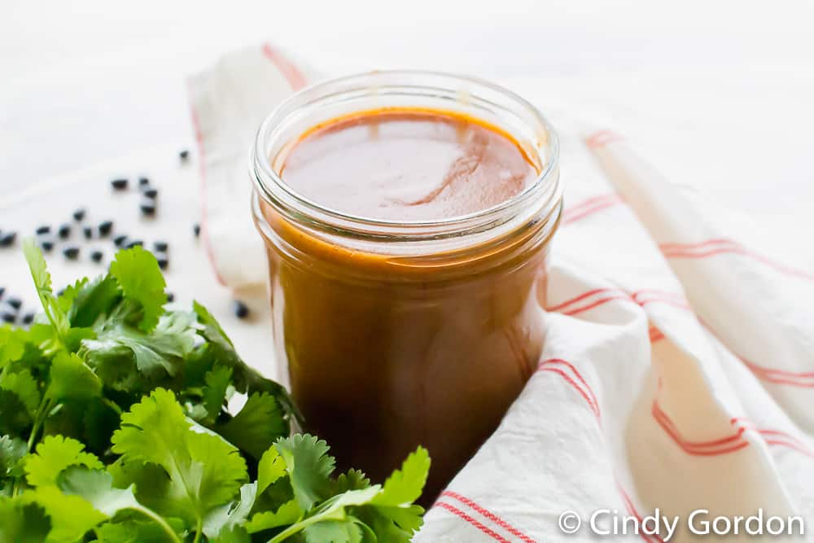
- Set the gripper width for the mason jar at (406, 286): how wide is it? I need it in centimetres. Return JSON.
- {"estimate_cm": 7.8}
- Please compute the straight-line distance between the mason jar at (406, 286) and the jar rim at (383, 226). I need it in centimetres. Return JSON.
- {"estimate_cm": 1.9}
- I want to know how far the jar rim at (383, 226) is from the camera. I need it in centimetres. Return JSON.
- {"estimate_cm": 37.9}
